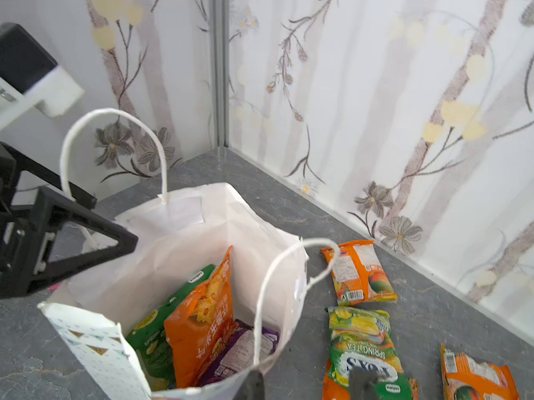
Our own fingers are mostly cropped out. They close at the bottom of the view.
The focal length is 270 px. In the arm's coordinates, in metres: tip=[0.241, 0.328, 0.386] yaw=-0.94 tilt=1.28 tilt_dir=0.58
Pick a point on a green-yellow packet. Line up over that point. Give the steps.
Green-yellow packet: pixel (363, 349)
Where the gripper would land: below the image
Error right in the image ≈ 0.159 m
Error up in the image ≈ 0.167 m
Image right, in the arm's axes = (cos(yaw), sin(yaw)) = (cos(-0.94), sin(-0.94)) = (0.590, -0.808)
Image up, in the arm's axes = (-sin(yaw), cos(yaw)) = (0.808, 0.590)
Move = error right × image right + error up × image up = 0.159 × (0.590, -0.808) + 0.167 × (0.808, 0.590) = (0.229, -0.030) m
New position = tip + move = (0.241, 0.328) + (0.229, -0.030) = (0.470, 0.298) m
Distance to move = √(0.229² + (-0.030)²) = 0.231 m
Lined up already (within 0.02 m)? 0.231 ≥ 0.02, so no
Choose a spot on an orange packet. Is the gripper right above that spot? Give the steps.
Orange packet: pixel (202, 320)
Where the gripper would land: below the image
Error right in the image ≈ -0.083 m
Error up in the image ≈ 0.132 m
Image right, in the arm's axes = (cos(yaw), sin(yaw)) = (cos(-0.94), sin(-0.94)) = (0.590, -0.808)
Image up, in the arm's axes = (-sin(yaw), cos(yaw)) = (0.808, 0.590)
Move = error right × image right + error up × image up = -0.083 × (0.590, -0.808) + 0.132 × (0.808, 0.590) = (0.058, 0.145) m
New position = tip + move = (0.241, 0.328) + (0.058, 0.145) = (0.299, 0.473) m
Distance to move = √(0.058² + 0.145²) = 0.156 m
Lined up (within 0.02 m)? 0.156 ≥ 0.02, so no
